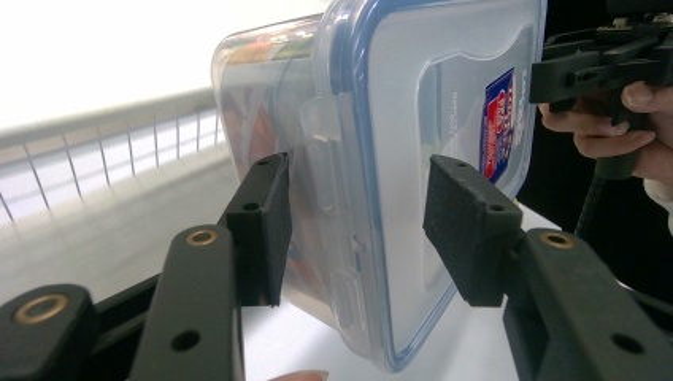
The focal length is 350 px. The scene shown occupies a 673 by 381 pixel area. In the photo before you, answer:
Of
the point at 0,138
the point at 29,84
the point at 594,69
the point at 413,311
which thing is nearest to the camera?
the point at 413,311

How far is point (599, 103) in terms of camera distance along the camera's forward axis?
0.247m

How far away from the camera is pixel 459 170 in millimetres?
101

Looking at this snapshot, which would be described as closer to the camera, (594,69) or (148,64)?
(594,69)

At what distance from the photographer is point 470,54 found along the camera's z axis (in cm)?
16.8

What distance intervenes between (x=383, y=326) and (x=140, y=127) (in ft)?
1.180

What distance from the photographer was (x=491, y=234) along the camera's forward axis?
3.17 inches

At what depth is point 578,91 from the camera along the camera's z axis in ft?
0.688

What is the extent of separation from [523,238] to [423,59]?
2.95 inches

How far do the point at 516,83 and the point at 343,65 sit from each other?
0.170 m

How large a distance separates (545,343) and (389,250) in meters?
0.062

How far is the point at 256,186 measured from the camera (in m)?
0.092

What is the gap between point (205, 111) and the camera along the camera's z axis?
1.380ft

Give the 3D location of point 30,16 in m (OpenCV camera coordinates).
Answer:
(-0.323, -0.184, 0.362)

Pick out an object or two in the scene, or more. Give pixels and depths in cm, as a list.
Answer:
- container [396,151]: 11.6 cm

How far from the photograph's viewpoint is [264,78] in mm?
124

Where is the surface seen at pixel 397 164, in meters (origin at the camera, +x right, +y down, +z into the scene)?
(0.021, -0.009, 0.118)

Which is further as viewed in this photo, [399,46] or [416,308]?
[416,308]
